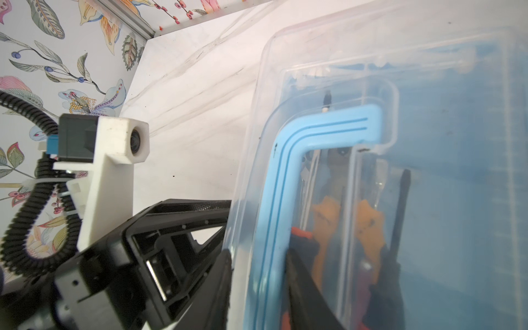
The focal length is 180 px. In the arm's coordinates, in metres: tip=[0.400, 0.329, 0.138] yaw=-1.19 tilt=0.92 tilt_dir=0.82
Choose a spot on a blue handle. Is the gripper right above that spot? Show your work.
Blue handle: at (347, 127)
Going straight down, the gripper lands at: (255, 261)
Offset right in the image ≈ 0.051 m
Offset up in the image ≈ 0.058 m
Image right, in the arm's axes = (cos(yaw), sin(yaw)) = (cos(-1.19), sin(-1.19)) = (0.372, -0.928)
Image up, in the arm's axes = (-sin(yaw), cos(yaw)) = (0.928, 0.372)
Move = offset right * image right + offset up * image up = 0.051 * (0.372, -0.928) + 0.058 * (0.928, 0.372) = (0.073, -0.026) m
New position = tip + move = (0.400, 0.329) + (0.073, -0.026) = (0.473, 0.303) m
Distance to move = sqrt(0.073^2 + (-0.026)^2) = 0.077 m
Lined up (within 0.02 m)? 0.077 >= 0.02, so no
